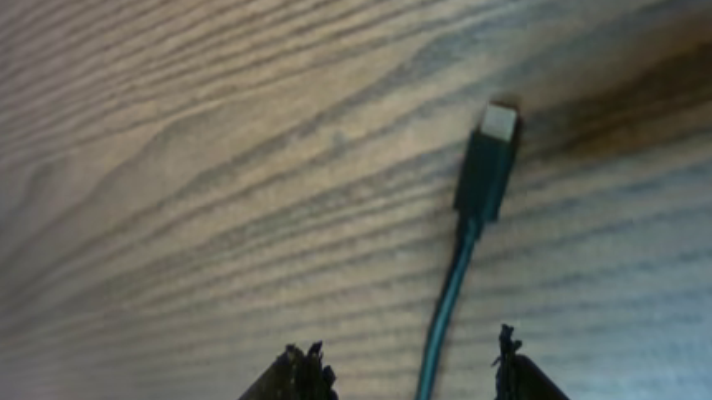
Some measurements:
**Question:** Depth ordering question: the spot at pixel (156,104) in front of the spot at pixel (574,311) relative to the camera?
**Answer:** Nope

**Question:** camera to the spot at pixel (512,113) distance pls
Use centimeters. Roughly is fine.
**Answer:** 13

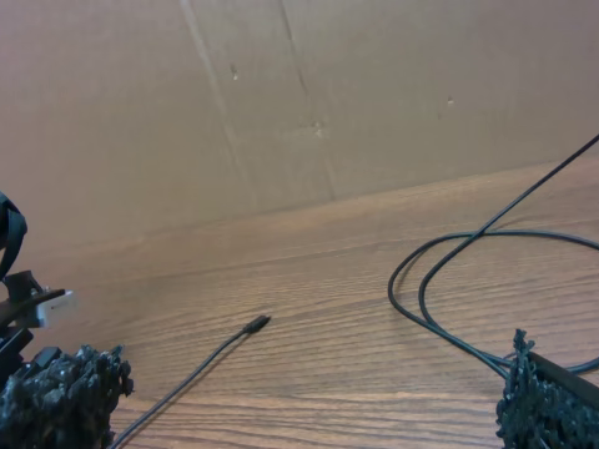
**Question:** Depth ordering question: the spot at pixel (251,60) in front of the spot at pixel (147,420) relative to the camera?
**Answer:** Nope

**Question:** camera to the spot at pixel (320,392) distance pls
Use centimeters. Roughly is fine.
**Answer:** 32

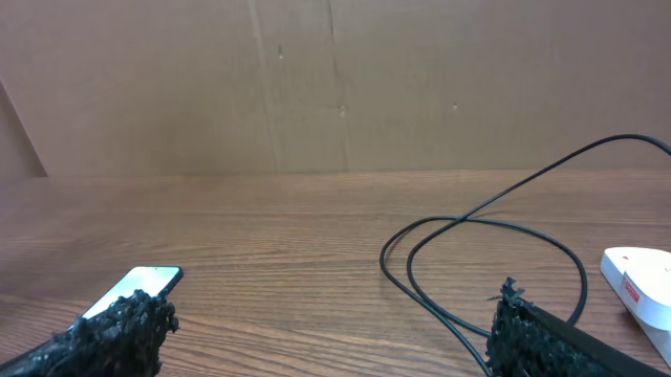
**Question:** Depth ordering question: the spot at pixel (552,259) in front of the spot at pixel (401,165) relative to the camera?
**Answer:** Yep

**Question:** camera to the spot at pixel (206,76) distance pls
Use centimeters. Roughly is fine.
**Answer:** 66

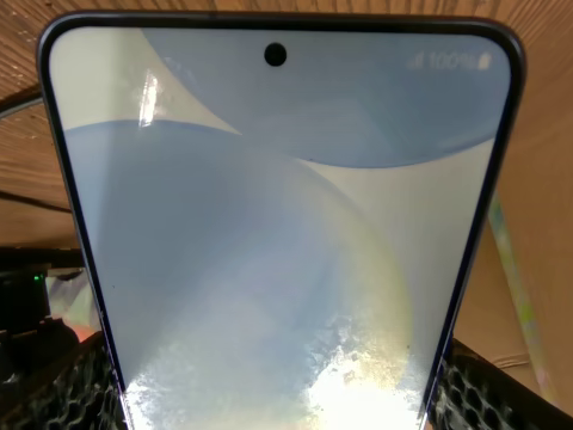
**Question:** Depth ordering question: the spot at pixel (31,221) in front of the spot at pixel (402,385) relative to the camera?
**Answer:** Nope

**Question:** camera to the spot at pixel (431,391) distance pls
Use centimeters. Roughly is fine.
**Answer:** 9

